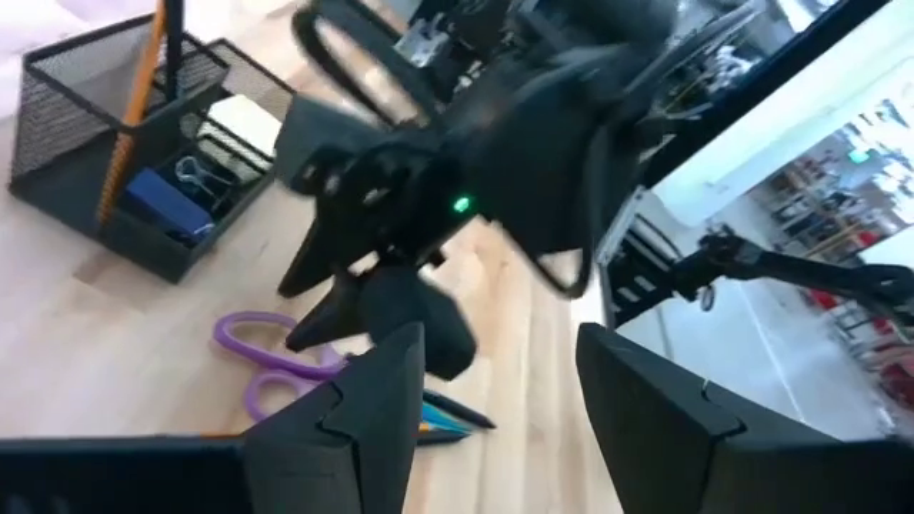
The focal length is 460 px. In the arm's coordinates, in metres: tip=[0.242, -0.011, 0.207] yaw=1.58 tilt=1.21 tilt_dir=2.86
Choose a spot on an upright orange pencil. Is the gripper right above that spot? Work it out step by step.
Upright orange pencil: at (140, 87)
Going straight down, the gripper lands: below the image
Offset right in the image ~ -0.141 m
Offset up in the image ~ 0.203 m
Image right, in the arm's axes = (cos(yaw), sin(yaw)) = (cos(1.58), sin(1.58)) = (-0.009, 1.000)
Image up, in the arm's axes = (-sin(yaw), cos(yaw)) = (-1.000, -0.009)
Move = offset right * image right + offset up * image up = -0.141 * (-0.009, 1.000) + 0.203 * (-1.000, -0.009) = (-0.202, -0.143) m
Goal = tip + move = (0.242, -0.011) + (-0.202, -0.143) = (0.040, -0.154) m
Distance to move = sqrt((-0.202)**2 + (-0.143)**2) = 0.247 m
Lined up (within 0.02 m)? 0.247 >= 0.02, so no
